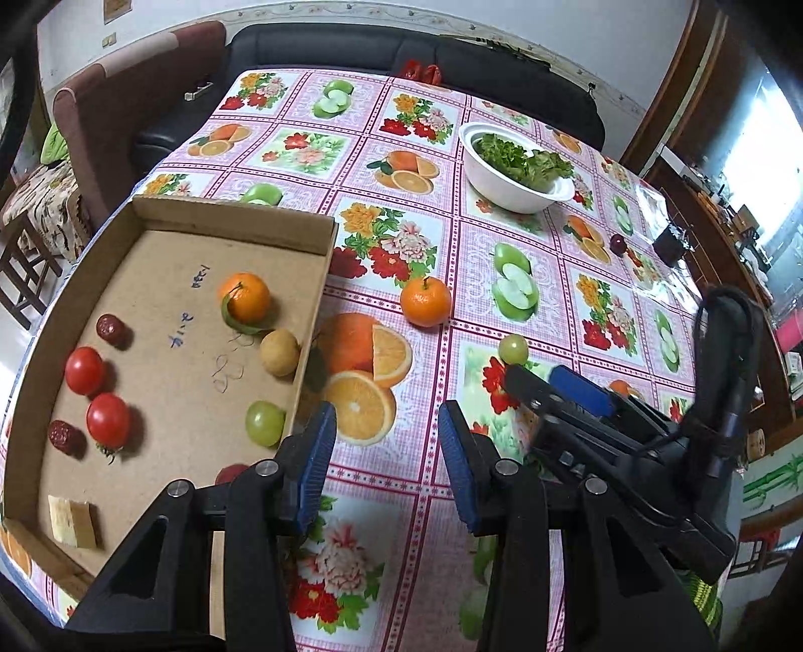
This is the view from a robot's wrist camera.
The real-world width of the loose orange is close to 35 mm.
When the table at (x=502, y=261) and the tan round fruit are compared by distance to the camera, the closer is the tan round fruit.
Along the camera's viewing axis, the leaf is 170 mm out.
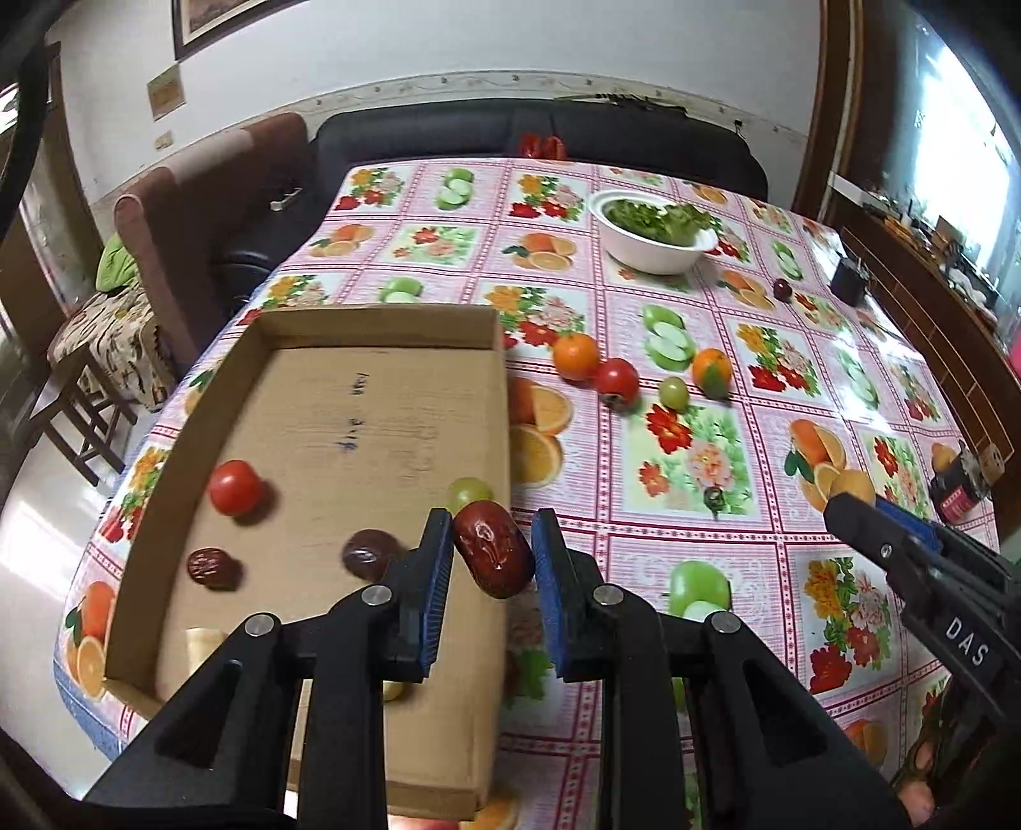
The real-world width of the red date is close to 19 mm.
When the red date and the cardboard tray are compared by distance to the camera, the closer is the red date.
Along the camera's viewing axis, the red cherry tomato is 186 mm out.
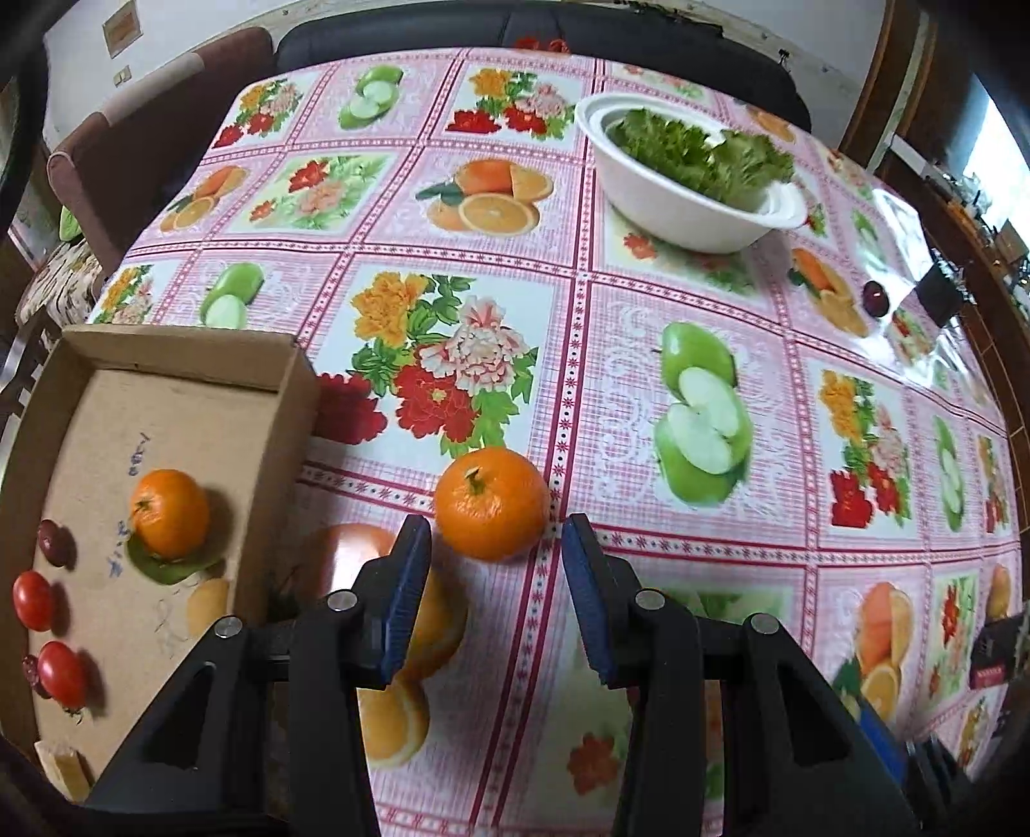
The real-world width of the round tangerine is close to 35 mm.
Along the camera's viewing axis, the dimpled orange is 99 mm out.
